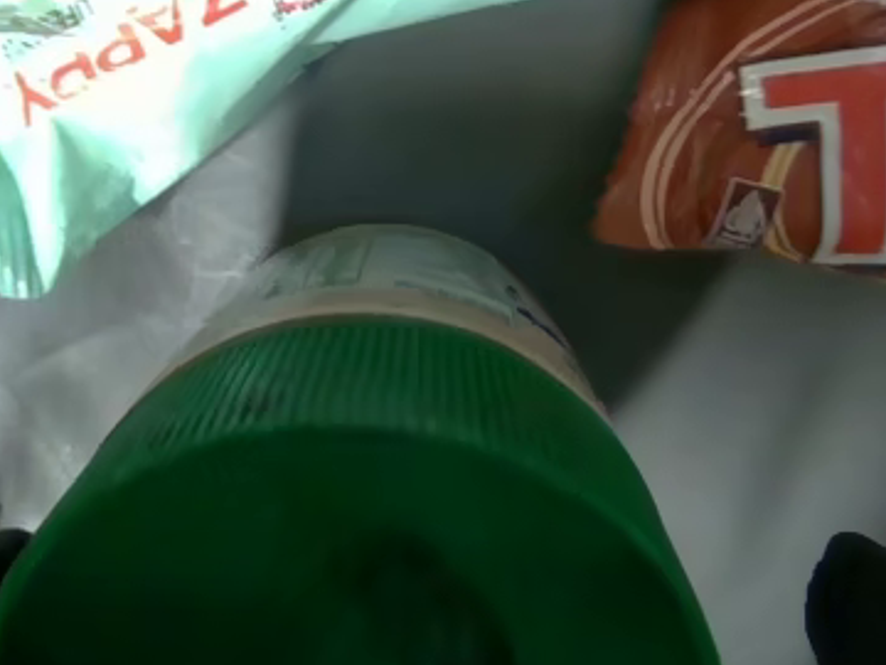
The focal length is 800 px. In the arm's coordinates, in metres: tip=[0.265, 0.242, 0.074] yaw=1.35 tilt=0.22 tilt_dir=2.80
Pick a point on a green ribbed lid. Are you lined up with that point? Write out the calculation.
Green ribbed lid: at (348, 552)
Going straight down, the gripper lands at: (409, 408)
Error right in the image ~ -0.005 m
Error up in the image ~ 0.019 m, after correcting for the viewing angle (in raw pixels, the point is below the landing spot)
Image right, in the arm's axes = (cos(yaw), sin(yaw)) = (cos(1.35), sin(1.35)) = (0.219, 0.976)
Image up, in the arm's axes = (-sin(yaw), cos(yaw)) = (-0.976, 0.219)
Move = error right * image right + error up * image up = -0.005 * (0.219, 0.976) + 0.019 * (-0.976, 0.219) = (-0.020, -0.001) m
Goal = tip + move = (0.265, 0.242) + (-0.020, -0.001) = (0.245, 0.241) m
Length of the move = sqrt((-0.020)**2 + (-0.001)**2) = 0.02002 m
Lined up (within 0.02 m)? 0.02002 >= 0.02, so no
